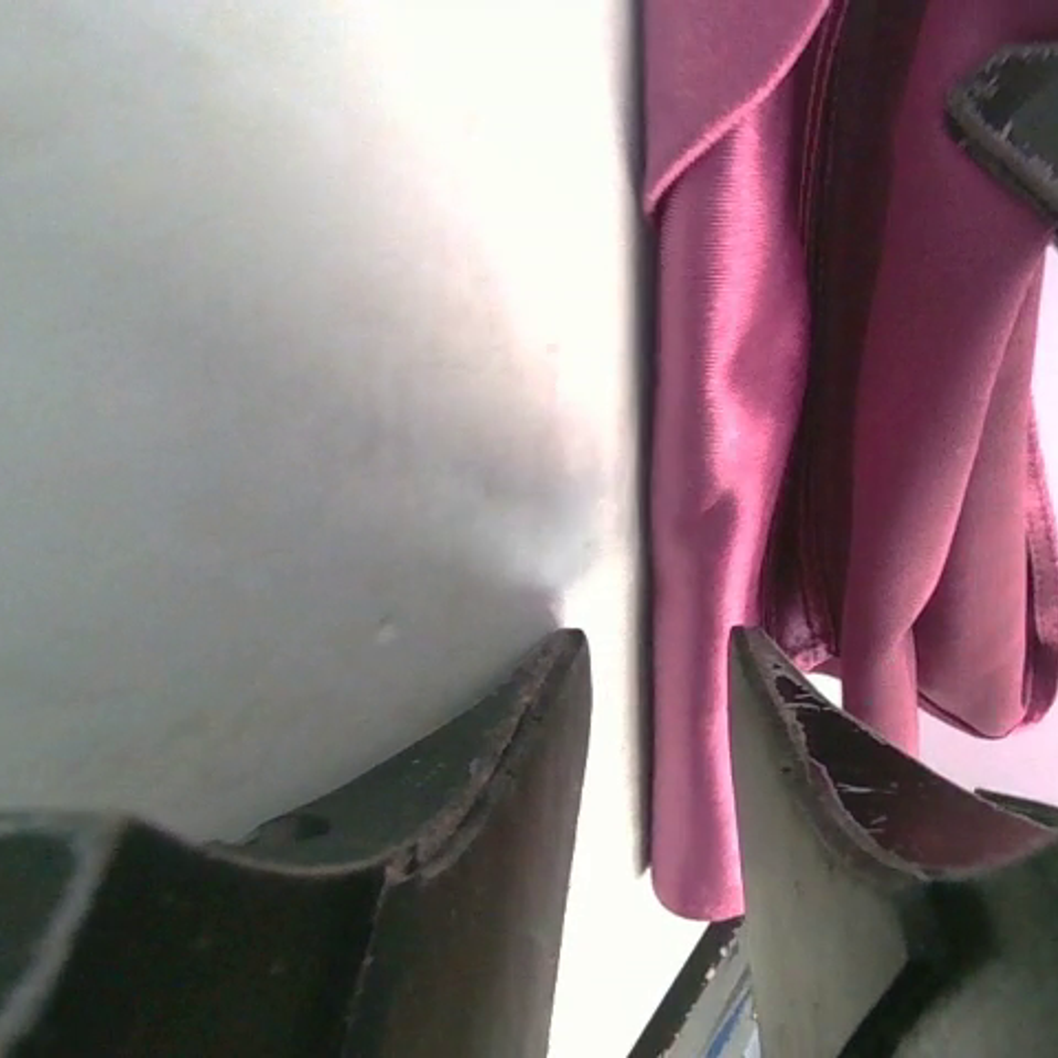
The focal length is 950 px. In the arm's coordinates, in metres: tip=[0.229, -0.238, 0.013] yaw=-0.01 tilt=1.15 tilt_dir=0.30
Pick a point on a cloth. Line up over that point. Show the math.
Cloth: at (847, 490)
Spot straight below the gripper: (572, 625)
Gap right in the picture ≈ 0.058 m
Gap up in the picture ≈ 0.000 m
Picture right, in the arm's axes = (cos(yaw), sin(yaw)) = (cos(-0.01), sin(-0.01)) = (1.000, -0.010)
Picture up, in the arm's axes = (-sin(yaw), cos(yaw)) = (0.010, 1.000)
Move = gap right × picture right + gap up × picture up = 0.058 × (1.000, -0.010) + 0.000 × (0.010, 1.000) = (0.058, -0.001) m
Goal = tip + move = (0.229, -0.238) + (0.058, -0.001) = (0.287, -0.239) m
Distance to move = √(0.058² + (-0.001)²) = 0.058 m
Lined up already (within 0.02 m)? 0.058 ≥ 0.02, so no
